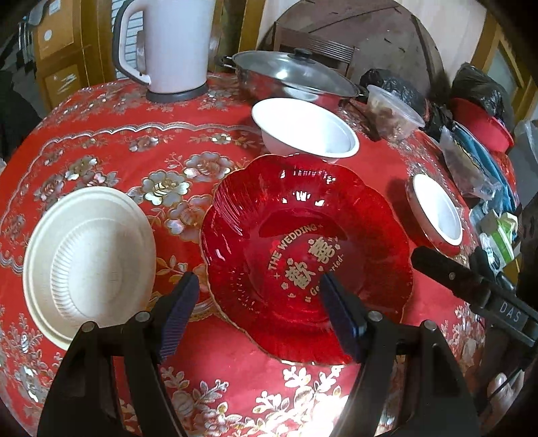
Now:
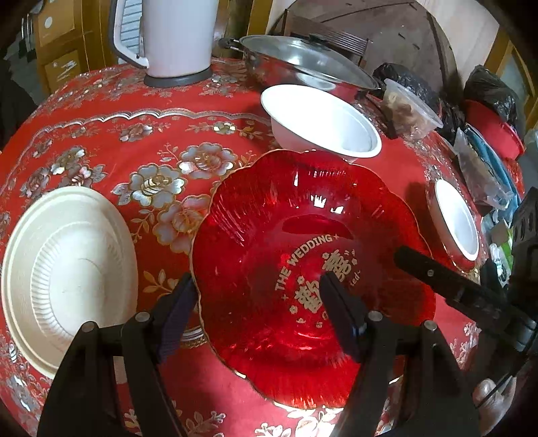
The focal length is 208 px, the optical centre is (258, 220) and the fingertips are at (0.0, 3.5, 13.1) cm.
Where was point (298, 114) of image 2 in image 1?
[286, 124]
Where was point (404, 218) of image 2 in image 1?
[382, 209]
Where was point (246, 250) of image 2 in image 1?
[243, 239]
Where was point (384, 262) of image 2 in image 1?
[366, 248]
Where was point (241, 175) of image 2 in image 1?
[237, 176]
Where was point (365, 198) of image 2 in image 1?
[345, 192]
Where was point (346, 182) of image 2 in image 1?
[327, 180]
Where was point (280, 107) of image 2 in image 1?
[269, 120]
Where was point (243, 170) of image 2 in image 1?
[237, 172]
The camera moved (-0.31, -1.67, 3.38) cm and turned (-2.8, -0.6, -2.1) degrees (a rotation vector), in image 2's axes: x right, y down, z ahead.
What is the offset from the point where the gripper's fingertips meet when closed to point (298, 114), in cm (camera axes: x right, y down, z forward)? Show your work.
Same point in image 1: (286, 124)
Lens distortion: too large to triangulate
Estimated depth ~ 23.8 cm
Right of the camera ~ 5.2 cm
Down from the camera ~ -13.6 cm
Offset = (right, down, depth) - fingertips = (5.2, -13.6, 23.8) - (0.0, 3.5, 13.1) = (5.2, -17.1, 10.7) cm
Between the fingers? no
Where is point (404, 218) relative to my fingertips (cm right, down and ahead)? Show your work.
Same point in image 1: (382, 209)
Lens distortion: too large to triangulate
Estimated depth ~ 15.9 cm
Right of the camera ~ 13.7 cm
Down from the camera ~ -0.2 cm
Offset = (right, down, depth) - fingertips = (13.7, -0.2, 15.9) - (0.0, 3.5, 13.1) = (13.7, -3.7, 2.8) cm
Between the fingers? no
